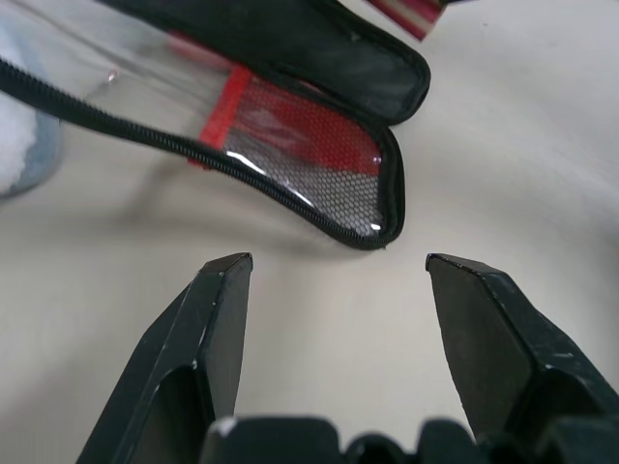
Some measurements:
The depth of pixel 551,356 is 0.060 m.
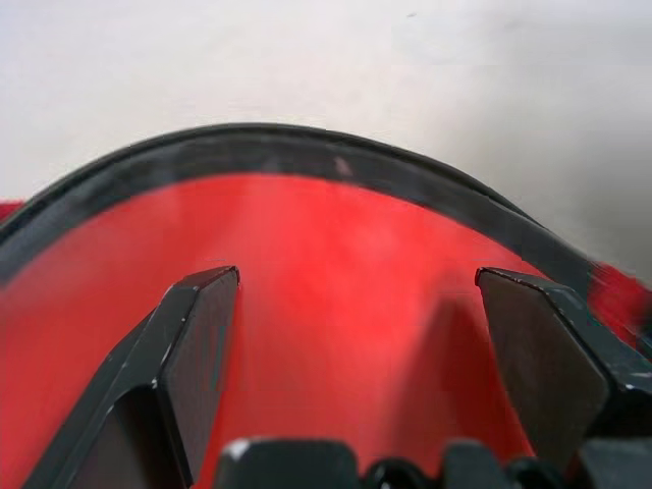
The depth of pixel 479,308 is 0.108 m.
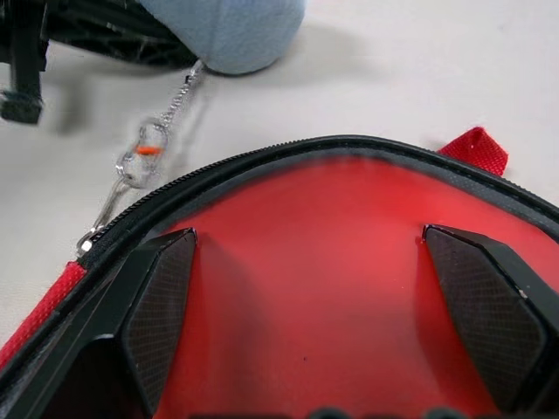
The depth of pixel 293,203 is 0.111 m.
